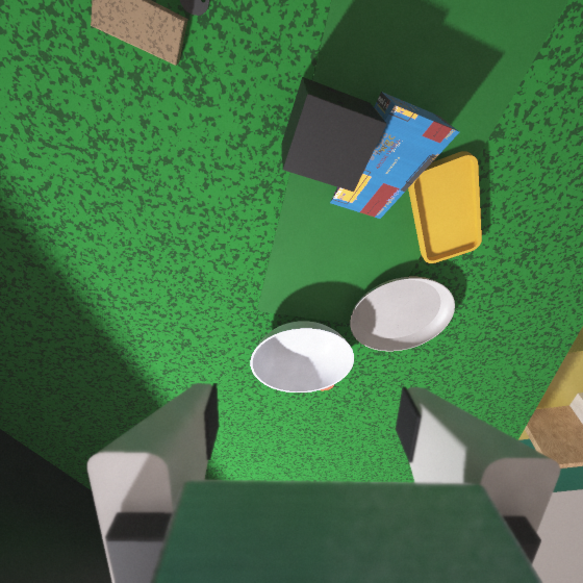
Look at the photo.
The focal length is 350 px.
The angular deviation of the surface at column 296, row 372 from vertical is 41°.
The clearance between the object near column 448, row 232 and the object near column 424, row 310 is 0.022 m.
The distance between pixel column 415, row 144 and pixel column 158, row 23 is 0.251 m.
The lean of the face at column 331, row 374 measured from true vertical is 27°.
